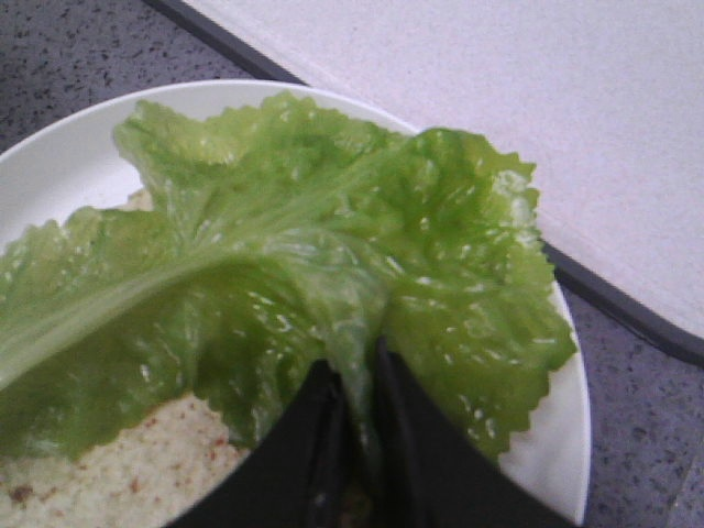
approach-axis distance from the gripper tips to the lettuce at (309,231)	0.025m.
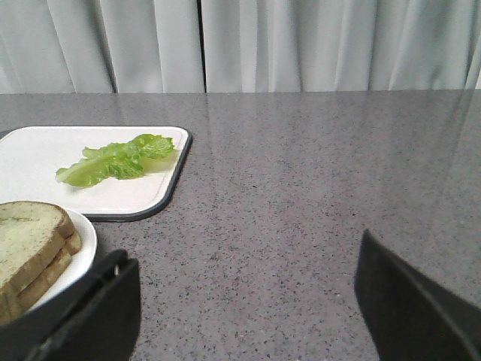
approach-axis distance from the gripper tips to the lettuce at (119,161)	0.378m.
